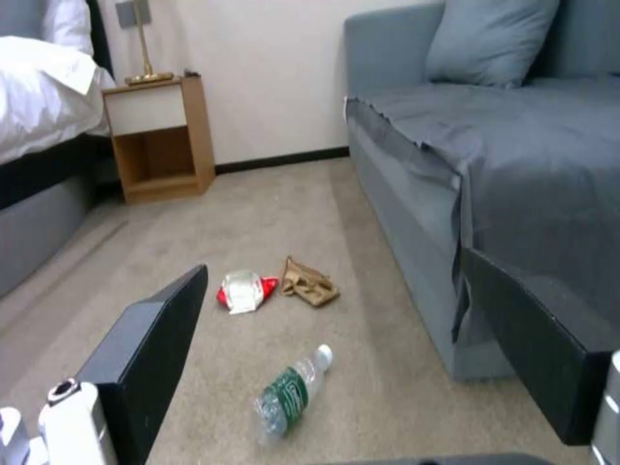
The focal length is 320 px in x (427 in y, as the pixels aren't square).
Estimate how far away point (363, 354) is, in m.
0.630
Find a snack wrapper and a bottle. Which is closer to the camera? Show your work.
Snack wrapper: at (242, 292), depth ~ 81.2 cm
Bottle: at (283, 401), depth ~ 49.1 cm
Depths: 49.1 < 81.2
Answer: bottle
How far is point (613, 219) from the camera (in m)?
0.398
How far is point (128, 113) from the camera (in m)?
1.505
